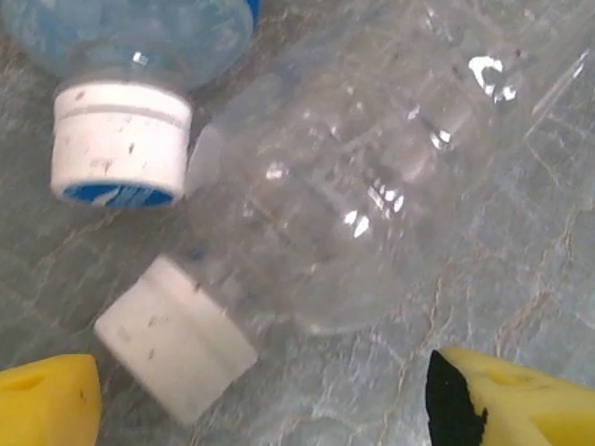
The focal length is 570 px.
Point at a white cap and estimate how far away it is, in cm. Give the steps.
Position in the image: (165, 329)
Endpoints: (127, 291), (224, 391)
Apparent span = sqrt((224 - 127)**2 + (391 - 291)**2) = 139 px
Physical span ~ 2.8 cm
Distance = focal length * physical span / apparent span = 570 * 2.8 / 139 = 11.5 cm
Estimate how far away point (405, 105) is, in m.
0.129
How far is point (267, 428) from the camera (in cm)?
14.9
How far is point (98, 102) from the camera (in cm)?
11.9
